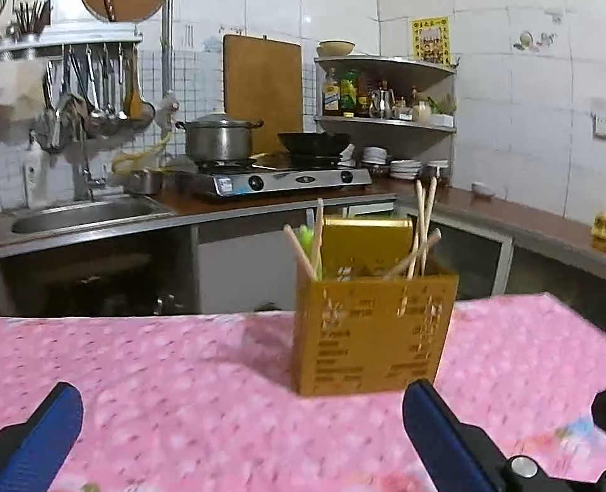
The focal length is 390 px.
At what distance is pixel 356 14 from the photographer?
199.4cm

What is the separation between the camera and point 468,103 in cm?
181.3

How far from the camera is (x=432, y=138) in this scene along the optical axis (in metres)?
2.01

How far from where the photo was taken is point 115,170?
1341mm

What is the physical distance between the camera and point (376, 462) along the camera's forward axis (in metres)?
0.29

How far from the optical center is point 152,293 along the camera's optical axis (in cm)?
140.3

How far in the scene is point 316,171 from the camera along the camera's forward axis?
4.663 feet

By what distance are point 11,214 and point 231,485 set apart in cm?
129.1

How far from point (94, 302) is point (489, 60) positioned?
2.08m

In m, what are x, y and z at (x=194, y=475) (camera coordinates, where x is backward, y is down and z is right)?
(-0.259, 0.180, -0.080)

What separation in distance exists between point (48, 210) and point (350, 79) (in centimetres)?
151.4

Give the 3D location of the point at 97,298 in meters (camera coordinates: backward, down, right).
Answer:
(-1.202, 0.175, -0.704)

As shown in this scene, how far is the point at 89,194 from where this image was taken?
1.25 m

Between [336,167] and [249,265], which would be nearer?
[249,265]

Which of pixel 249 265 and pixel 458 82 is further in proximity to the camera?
pixel 458 82

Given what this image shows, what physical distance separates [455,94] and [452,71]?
12.7 cm
